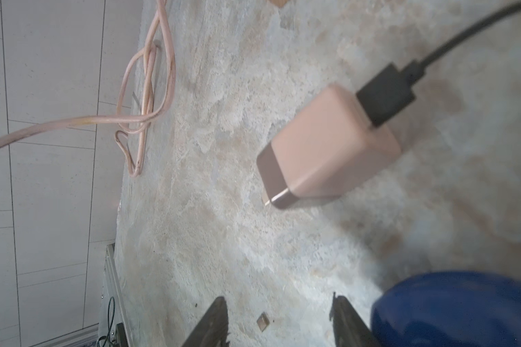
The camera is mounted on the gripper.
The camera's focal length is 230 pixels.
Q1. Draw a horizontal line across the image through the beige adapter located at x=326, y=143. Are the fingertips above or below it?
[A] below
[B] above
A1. [A]

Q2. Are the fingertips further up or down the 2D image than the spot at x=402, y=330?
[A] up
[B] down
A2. [A]

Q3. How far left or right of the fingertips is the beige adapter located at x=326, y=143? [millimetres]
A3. 15 millimetres to the right

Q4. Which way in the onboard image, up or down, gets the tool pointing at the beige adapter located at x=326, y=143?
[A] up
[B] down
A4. [A]

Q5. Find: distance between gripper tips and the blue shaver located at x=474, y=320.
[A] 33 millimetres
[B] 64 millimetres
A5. [B]

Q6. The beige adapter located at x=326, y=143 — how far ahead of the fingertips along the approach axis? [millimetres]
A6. 9 millimetres

